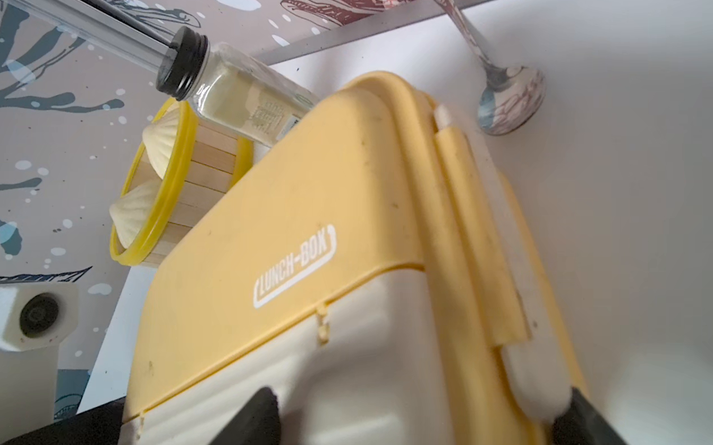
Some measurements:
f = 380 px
straight-line distance point (72, 61) to point (239, 61) (cm):
48.2
straight-line distance point (494, 296) to point (93, 374) (cm):
67.0
straight-line distance point (91, 128) to point (707, 132) (cm):
72.6
camera depth of point (72, 61) (cm):
59.6
point (697, 53) distance from lens (cm):
11.9
point (707, 132) camera distance (cm):
11.2
